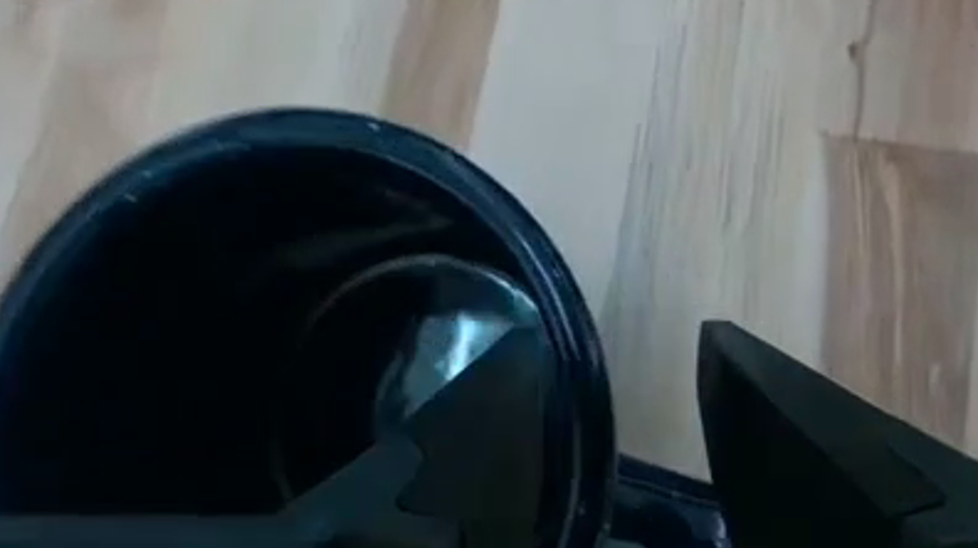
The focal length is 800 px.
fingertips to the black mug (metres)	0.070
